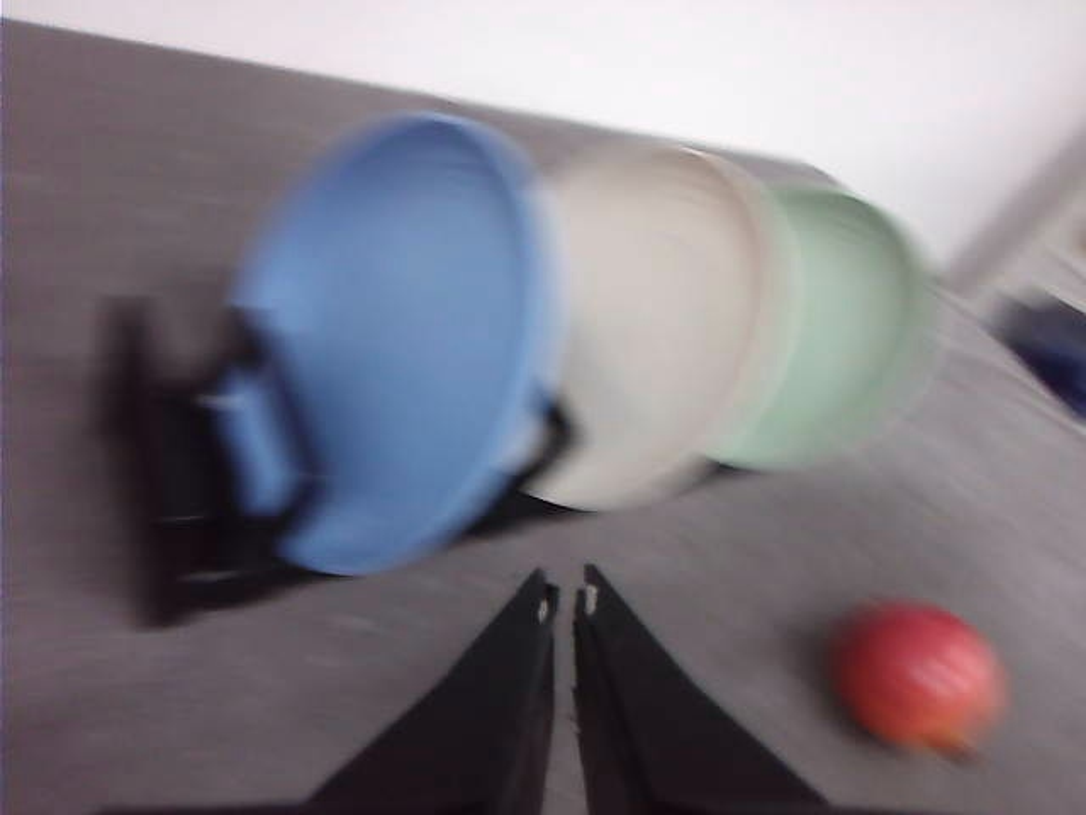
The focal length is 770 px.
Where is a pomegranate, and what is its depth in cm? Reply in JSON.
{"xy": [917, 674], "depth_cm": 40.5}
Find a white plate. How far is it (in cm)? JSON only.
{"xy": [654, 325], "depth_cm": 43.5}
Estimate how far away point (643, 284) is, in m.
0.44
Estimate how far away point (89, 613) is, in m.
0.31
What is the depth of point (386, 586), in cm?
37.4
